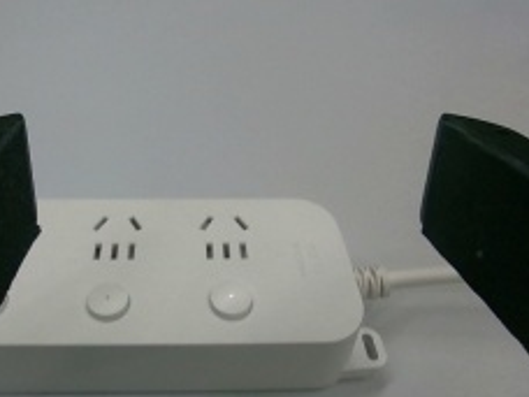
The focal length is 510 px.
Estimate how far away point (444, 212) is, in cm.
9.6
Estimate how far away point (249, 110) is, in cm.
32.5
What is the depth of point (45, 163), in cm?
27.9
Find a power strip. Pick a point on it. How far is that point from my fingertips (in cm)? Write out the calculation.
Where the fingertips would meet: pixel (217, 143), depth ≈ 10.8 cm
Power strip: pixel (179, 296), depth ≈ 17.6 cm
Ahead = object depth - fingertip depth = 17.6 - 10.8 = 6.8 cm
Right of the fingertips ≈ -1.0 cm
Down from the fingertips ≈ 5.0 cm
Total distance = √(ahead² + right² + down²) = √(6.8² + (-1.0)² + 5.0²) = 8.5 cm
